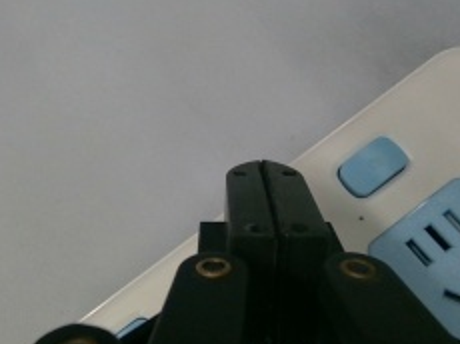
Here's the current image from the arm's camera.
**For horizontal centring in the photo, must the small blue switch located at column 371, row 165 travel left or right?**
Left.

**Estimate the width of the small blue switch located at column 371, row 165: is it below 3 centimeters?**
Yes.

